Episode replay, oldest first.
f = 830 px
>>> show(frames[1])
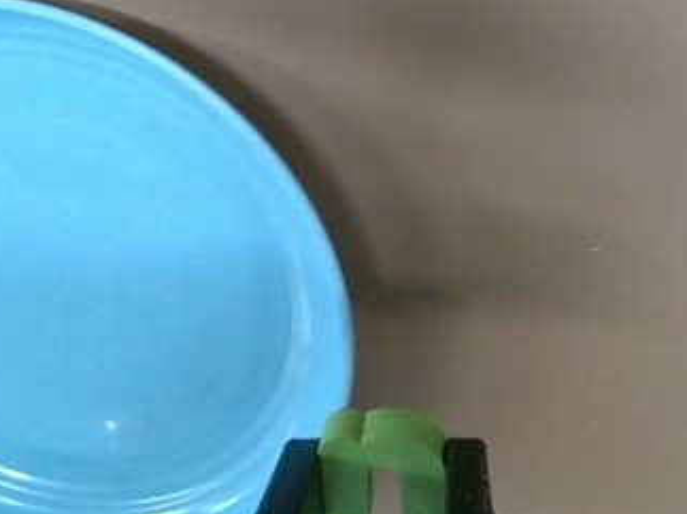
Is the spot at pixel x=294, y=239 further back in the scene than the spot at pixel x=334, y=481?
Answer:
yes
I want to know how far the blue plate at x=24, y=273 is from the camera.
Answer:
approximately 27.6cm
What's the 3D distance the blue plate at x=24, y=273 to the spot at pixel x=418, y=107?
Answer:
approximately 13.7cm
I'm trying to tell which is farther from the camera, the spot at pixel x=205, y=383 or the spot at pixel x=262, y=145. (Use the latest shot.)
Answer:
the spot at pixel x=205, y=383
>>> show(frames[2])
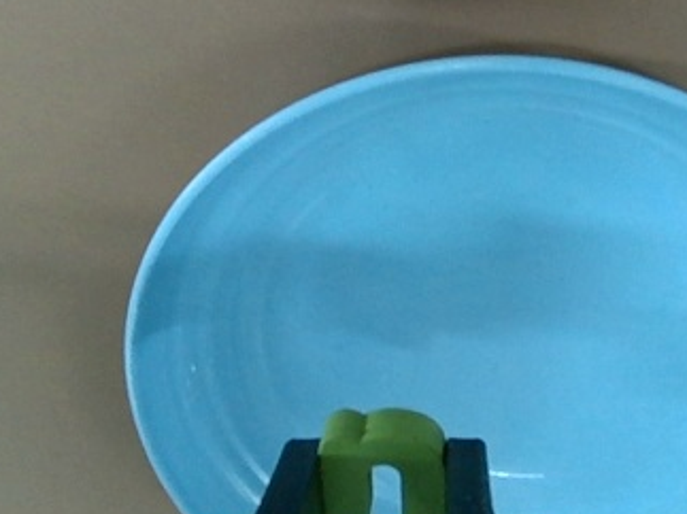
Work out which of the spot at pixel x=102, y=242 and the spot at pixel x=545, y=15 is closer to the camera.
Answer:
the spot at pixel x=545, y=15
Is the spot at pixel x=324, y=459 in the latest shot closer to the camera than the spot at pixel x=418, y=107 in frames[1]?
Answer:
yes
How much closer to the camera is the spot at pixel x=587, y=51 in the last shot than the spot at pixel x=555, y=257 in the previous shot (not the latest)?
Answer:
6.1cm
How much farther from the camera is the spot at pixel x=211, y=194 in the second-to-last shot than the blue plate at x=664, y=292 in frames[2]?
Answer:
3.9cm
